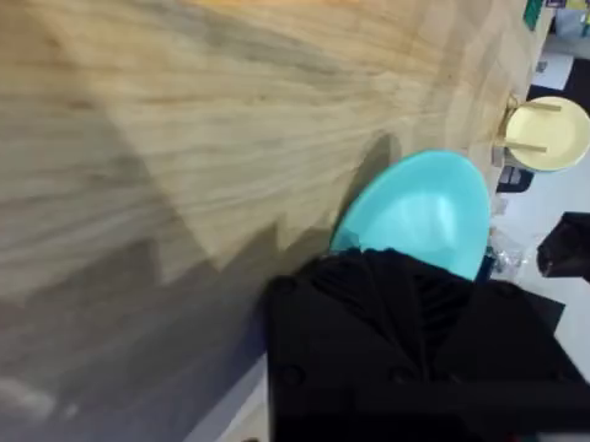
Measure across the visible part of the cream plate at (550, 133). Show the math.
Physical size ≈ 11.4 cm
Edge pixels: (550, 97), (550, 170)
Apparent size = 170 - 97 = 73 px
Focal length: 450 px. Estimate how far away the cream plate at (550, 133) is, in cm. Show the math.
Depth = focal length * physical size / apparent size = 450 * 11.4 / 73 = 70.3 cm
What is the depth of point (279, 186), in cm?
14.2
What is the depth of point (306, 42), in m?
0.13
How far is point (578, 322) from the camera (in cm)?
230.1
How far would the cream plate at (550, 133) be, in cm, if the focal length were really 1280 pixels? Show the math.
Depth = focal length * physical size / apparent size = 1280 * 11.4 / 73 = 199.9 cm
